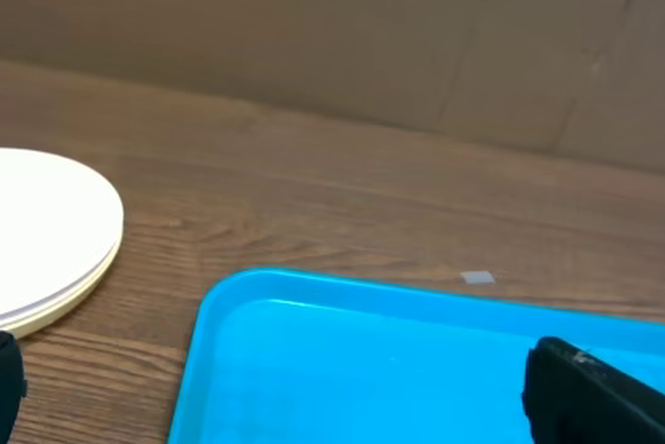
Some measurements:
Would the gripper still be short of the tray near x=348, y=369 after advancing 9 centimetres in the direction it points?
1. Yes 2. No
1.
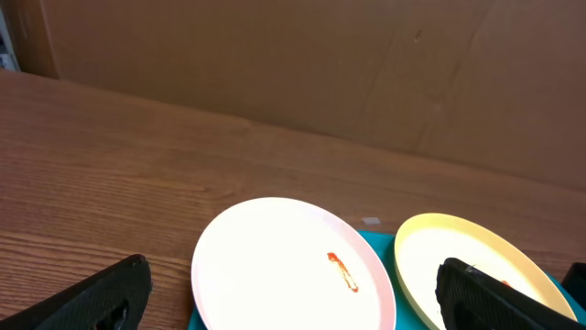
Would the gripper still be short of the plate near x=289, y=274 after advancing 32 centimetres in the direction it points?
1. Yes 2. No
2.
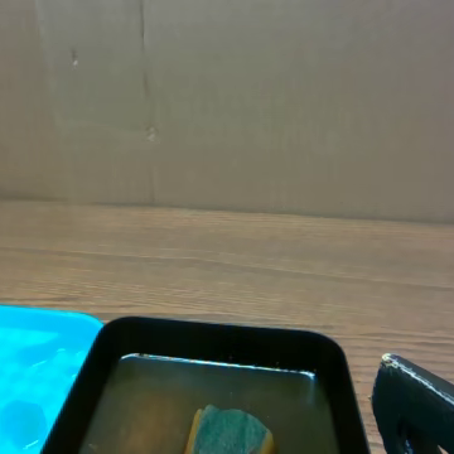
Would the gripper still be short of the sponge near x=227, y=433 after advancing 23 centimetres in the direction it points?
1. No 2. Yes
1.
